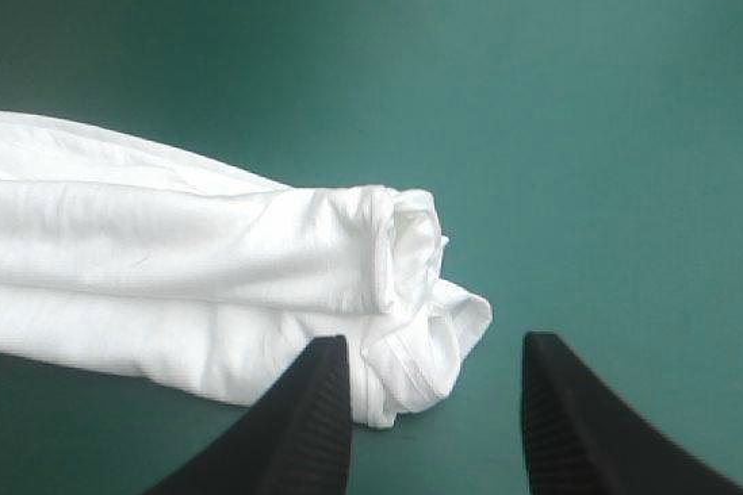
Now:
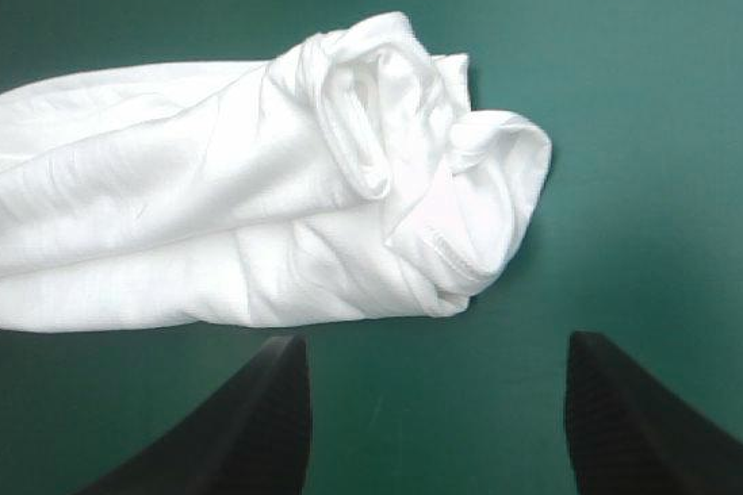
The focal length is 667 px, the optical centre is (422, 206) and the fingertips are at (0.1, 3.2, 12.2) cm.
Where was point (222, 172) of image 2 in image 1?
[255, 254]
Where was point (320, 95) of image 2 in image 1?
[383, 228]
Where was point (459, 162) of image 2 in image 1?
[430, 310]
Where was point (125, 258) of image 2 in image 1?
[85, 297]
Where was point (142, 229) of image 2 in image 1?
[135, 277]
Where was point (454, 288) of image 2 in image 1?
[405, 402]
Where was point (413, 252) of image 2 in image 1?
[383, 364]
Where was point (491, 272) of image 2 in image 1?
[444, 395]
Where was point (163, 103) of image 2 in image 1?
[180, 181]
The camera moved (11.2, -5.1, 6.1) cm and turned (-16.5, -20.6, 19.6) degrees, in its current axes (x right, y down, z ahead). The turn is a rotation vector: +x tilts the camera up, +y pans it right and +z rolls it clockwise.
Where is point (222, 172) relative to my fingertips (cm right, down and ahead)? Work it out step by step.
Match in image 1: (255, 254)
Lens distortion: small
With the camera's turn undone = (255, 254) rotated by (16.5, 20.6, -19.6) degrees = (487, 75)
Shift in x = 487 - 222 = 265 px
Pixels from centre = 487 - 422 = 65 px
Depth = (focal length * move right - pixels from centre * move ahead) / shift = (667 * 11.2 - 65 * 6.1) / 265 = (7470.4 - 396.5) / 265 = 7073.9 / 265 = 26.7 cm
Right of the camera = (x - centre x) * depth / focal length = (222 - 422) * 26.7 / 667 = -8.0 cm
Down from the camera = (y - centre y) * depth / focal length = (172 - 206) * 26.7 / 667 = -1.4 cm
Offset = (right, down, depth) - fingertips = (-8.0, -1.4, 26.7) - (0.1, 3.2, 12.2) = (-8.1, -4.6, 14.5) cm
Would closing now pinch that exact spot? no
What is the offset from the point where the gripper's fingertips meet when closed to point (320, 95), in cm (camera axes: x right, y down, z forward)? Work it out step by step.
Match in image 1: (383, 228)
Lens distortion: small
With the camera's turn undone = (383, 228) rotated by (16.5, 20.6, -19.6) degrees = (604, 0)
Shift in x = 604 - 320 = 284 px
Pixels from centre = 604 - 422 = 182 px
Depth = (focal length * move right - pixels from centre * move ahead) / shift = (667 * 11.2 - 182 * 6.1) / 284 = (7470.4 - 1110.2) / 284 = 6360.2 / 284 = 22.4 cm
Right of the camera = (x - centre x) * depth / focal length = (320 - 422) * 22.4 / 667 = -3.4 cm
Down from the camera = (y - centre y) * depth / focal length = (95 - 206) * 22.4 / 667 = -3.7 cm
Offset = (right, down, depth) - fingertips = (-3.4, -3.7, 22.4) - (0.1, 3.2, 12.2) = (-3.5, -6.9, 10.2) cm
Would closing now pinch that exact spot? no
